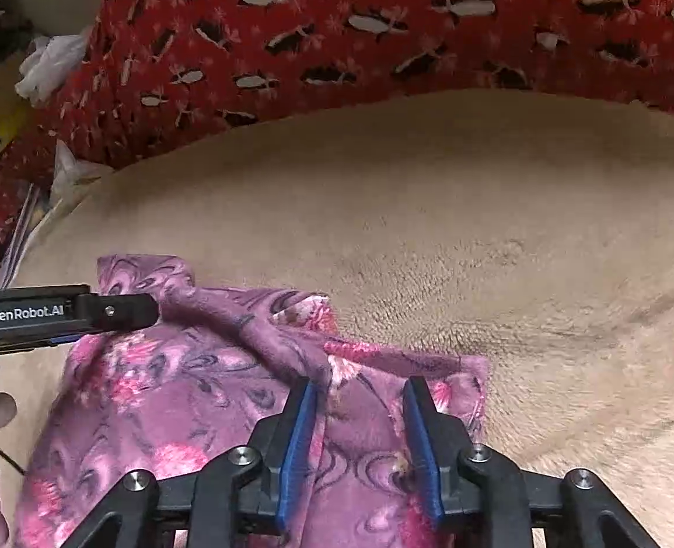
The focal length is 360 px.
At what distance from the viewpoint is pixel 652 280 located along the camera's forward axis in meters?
0.11

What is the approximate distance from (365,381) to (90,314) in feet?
0.42

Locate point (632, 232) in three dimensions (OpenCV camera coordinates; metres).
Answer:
(0.133, -0.021, 0.122)

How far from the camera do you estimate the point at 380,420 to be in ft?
0.33

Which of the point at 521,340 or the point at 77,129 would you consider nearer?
the point at 521,340

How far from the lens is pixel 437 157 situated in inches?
7.55

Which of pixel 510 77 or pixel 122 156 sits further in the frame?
pixel 122 156

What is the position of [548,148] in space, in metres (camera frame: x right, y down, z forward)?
(0.117, -0.073, 0.168)

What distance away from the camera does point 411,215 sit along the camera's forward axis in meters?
0.17

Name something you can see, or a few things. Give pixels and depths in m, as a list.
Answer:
- red patterned bolster [439, 0]: 0.211 m
- blanket [585, 245]: 0.127 m

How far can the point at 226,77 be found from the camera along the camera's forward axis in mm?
326

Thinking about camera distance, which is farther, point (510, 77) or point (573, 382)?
point (510, 77)

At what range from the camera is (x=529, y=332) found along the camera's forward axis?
0.12 m

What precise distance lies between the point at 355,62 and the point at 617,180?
0.771 ft

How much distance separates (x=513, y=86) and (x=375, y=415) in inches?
11.00

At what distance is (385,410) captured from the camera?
10.4 centimetres

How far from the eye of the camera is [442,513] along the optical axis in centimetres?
6.0

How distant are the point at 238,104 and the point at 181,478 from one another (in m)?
0.37
